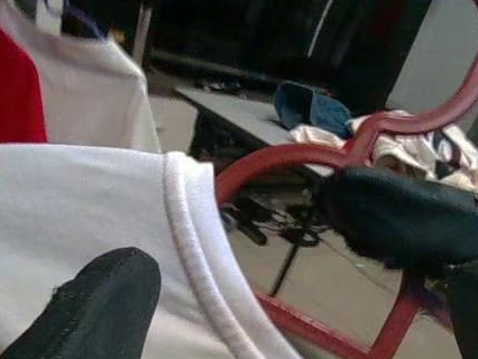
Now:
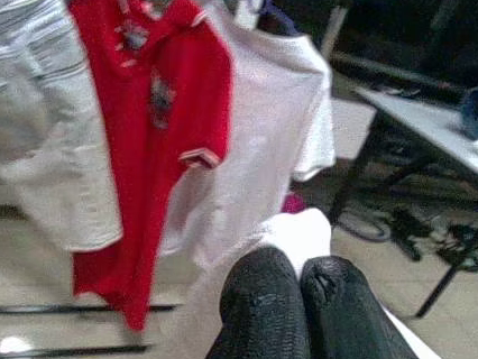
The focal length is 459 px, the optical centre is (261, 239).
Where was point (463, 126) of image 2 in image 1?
[279, 117]
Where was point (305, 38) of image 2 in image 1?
[113, 42]
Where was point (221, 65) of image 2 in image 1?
[25, 74]
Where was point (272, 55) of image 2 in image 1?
[80, 61]
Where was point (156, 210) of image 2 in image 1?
out of view
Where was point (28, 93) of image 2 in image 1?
out of view
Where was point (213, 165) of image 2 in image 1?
hidden
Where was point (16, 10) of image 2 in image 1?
out of view
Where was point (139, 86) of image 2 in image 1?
out of view
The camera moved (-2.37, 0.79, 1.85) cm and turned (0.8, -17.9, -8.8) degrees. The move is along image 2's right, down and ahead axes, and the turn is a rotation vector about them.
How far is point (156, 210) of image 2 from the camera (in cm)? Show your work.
Match in image 1: out of view, so can't triangulate
Depth ≈ 83.0 cm
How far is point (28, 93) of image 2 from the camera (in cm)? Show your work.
Match in image 1: out of view, so can't triangulate
Depth ≈ 62.2 cm
